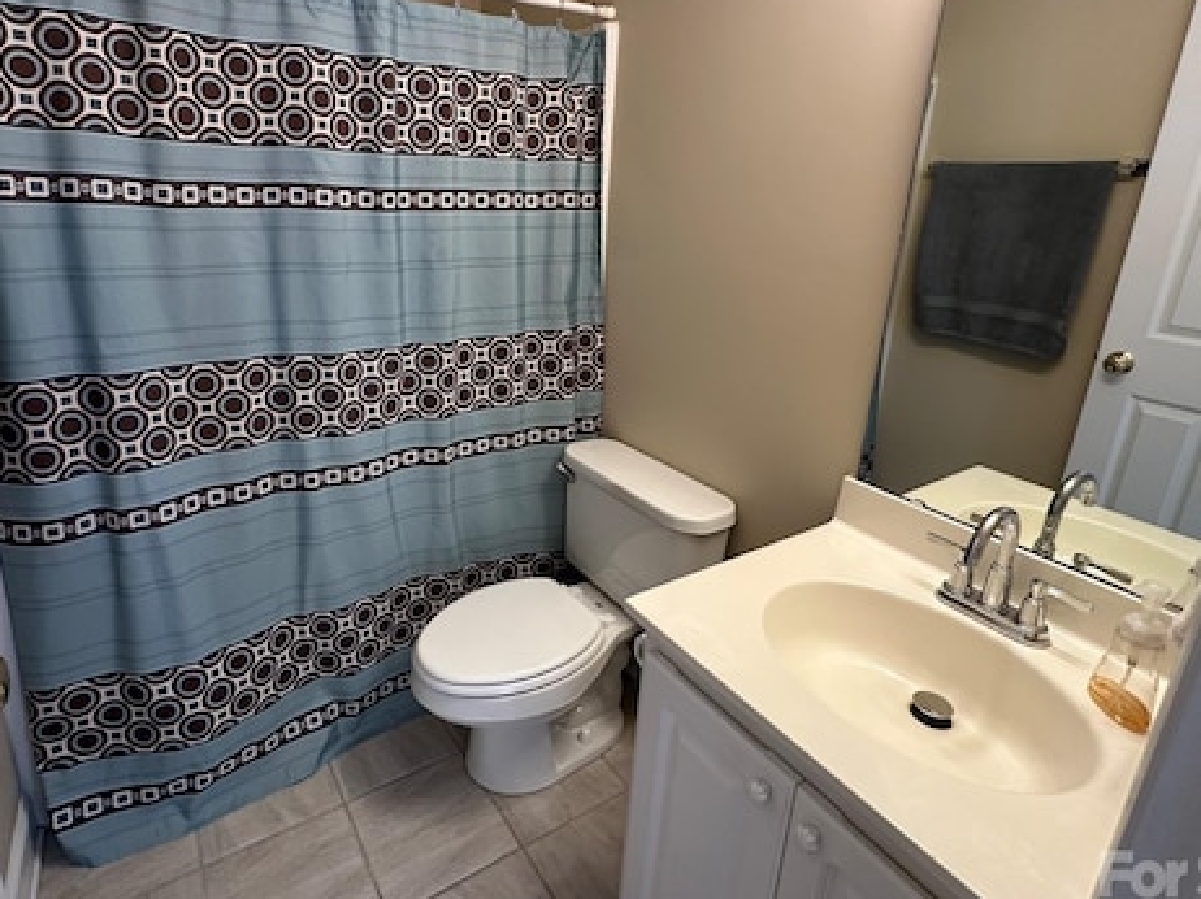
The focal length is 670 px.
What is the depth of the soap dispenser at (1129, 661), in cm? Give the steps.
Opposite edges: (1156, 586), (1119, 728)
Actual size ≈ 19.9 cm
Apparent size = √((1156 - 1119)² + (728 - 586)²) = 147 px
Depth = focal length × actual size / apparent size = 670 × 19.9 / 147 = 90.7 cm
